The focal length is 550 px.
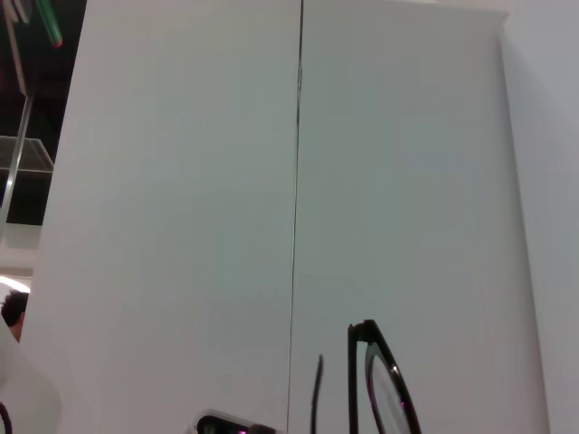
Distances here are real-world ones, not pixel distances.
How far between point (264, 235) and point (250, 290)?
0.288 ft

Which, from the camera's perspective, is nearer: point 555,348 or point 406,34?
point 555,348

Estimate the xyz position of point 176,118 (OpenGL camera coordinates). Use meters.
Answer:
(-0.193, 0.162, -0.892)

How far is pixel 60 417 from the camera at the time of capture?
2.368 ft

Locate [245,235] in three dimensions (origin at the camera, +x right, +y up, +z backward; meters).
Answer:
(-0.076, -0.026, -0.831)

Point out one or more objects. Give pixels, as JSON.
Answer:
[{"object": "black glasses", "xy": [366, 363]}]

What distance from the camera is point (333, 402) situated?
0.758 m

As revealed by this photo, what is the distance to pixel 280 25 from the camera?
97.0cm

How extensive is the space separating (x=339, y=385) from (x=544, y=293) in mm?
318

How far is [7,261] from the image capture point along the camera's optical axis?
218.2 centimetres

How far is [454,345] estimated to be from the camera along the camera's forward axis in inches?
31.38

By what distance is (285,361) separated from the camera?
0.772 metres

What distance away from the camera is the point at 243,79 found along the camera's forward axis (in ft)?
3.041

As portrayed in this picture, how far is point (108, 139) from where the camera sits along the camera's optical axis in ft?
2.857

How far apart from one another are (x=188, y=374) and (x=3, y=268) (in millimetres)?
1734

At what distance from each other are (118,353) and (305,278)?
282 millimetres
